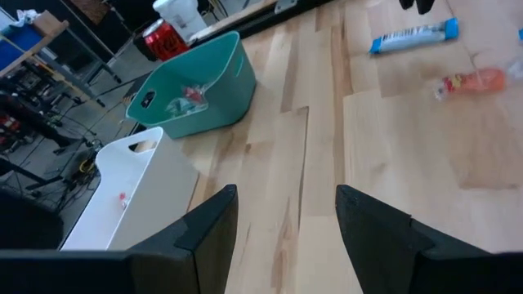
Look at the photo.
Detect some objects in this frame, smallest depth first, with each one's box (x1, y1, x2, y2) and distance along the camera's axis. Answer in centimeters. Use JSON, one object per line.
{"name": "white plastic bin", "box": [61, 127, 198, 250], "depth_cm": 26.8}
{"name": "blue and white tube", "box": [369, 18, 459, 54], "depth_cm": 29.7}
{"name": "teal plastic bin", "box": [127, 32, 256, 139], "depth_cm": 46.4}
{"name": "red soda can", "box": [142, 19, 189, 61], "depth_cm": 52.6}

